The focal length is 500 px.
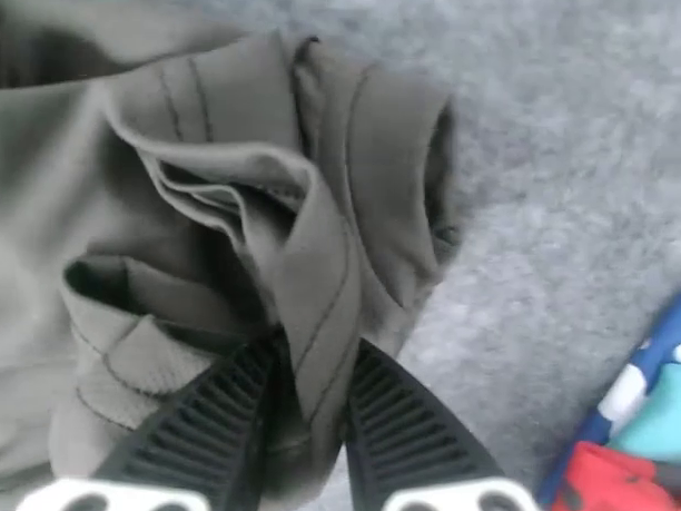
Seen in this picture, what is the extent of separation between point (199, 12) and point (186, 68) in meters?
0.020

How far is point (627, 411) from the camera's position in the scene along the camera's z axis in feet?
0.528

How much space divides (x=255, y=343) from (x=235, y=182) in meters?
0.040

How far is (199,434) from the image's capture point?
0.296 ft

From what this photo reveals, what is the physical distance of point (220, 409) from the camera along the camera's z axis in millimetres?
97

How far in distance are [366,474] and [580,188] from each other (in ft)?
0.350

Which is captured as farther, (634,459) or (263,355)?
(634,459)

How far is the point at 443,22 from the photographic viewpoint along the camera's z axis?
0.129 meters

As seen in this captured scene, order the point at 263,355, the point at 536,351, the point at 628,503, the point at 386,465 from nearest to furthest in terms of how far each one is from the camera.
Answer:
the point at 386,465
the point at 263,355
the point at 628,503
the point at 536,351

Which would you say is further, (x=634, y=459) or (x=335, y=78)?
(x=634, y=459)

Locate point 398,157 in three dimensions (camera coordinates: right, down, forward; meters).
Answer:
(0.015, -0.025, 0.128)

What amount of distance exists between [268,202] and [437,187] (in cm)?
5.2

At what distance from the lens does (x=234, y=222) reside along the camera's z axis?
0.126 metres

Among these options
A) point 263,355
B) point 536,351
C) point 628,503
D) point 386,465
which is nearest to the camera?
point 386,465

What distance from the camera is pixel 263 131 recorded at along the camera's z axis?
5.00 inches

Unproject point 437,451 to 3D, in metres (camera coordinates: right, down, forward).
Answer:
(0.017, 0.034, 0.087)

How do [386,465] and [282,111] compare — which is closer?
[386,465]

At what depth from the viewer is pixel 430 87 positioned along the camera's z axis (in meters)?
0.131

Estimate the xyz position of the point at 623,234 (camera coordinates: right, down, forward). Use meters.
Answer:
(0.086, -0.006, 0.152)

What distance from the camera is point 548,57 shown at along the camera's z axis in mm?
132

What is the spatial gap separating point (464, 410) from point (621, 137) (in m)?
0.106

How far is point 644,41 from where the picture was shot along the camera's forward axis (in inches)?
5.06

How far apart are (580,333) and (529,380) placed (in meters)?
0.025
